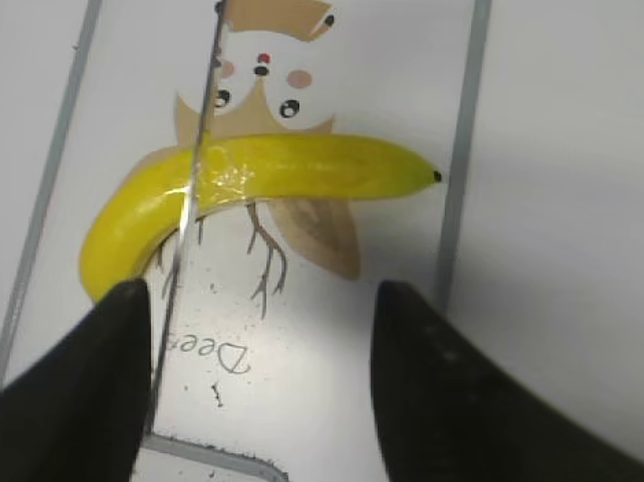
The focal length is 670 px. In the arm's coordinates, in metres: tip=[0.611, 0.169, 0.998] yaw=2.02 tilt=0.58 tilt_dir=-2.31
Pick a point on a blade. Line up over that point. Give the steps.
Blade: at (191, 199)
Going straight down, the gripper lands at: (358, 296)
Gap right in the picture: about -0.077 m
Gap up in the picture: about 0.045 m
Picture right, in the arm's axes = (cos(yaw), sin(yaw)) = (cos(2.02), sin(2.02)) = (-0.434, 0.901)
Picture up, in the arm's axes = (-sin(yaw), cos(yaw)) = (-0.901, -0.434)
Move = gap right * picture right + gap up * picture up = -0.077 * (-0.434, 0.901) + 0.045 * (-0.901, -0.434) = (-0.007, -0.089) m
Goal = tip + move = (0.611, 0.169) + (-0.007, -0.089) = (0.604, 0.080) m
Length of the move = sqrt((-0.007)^2 + (-0.089)^2) = 0.089 m
Lined up already (within 0.02 m)? 0.089 >= 0.02, so no
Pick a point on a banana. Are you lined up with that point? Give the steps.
Banana: at (264, 166)
Going straight down, the gripper lands at: (358, 296)
Gap right in the picture: about -0.041 m
Gap up in the picture: about 0.061 m
Picture right, in the arm's axes = (cos(yaw), sin(yaw)) = (cos(2.02), sin(2.02)) = (-0.434, 0.901)
Picture up, in the arm's axes = (-sin(yaw), cos(yaw)) = (-0.901, -0.434)
Move = gap right * picture right + gap up * picture up = -0.041 * (-0.434, 0.901) + 0.061 * (-0.901, -0.434) = (-0.037, -0.063) m
Goal = tip + move = (0.611, 0.169) + (-0.037, -0.063) = (0.574, 0.106) m
Length of the move = sqrt((-0.037)^2 + (-0.063)^2) = 0.073 m
Lined up (within 0.02 m)? 0.073 >= 0.02, so no
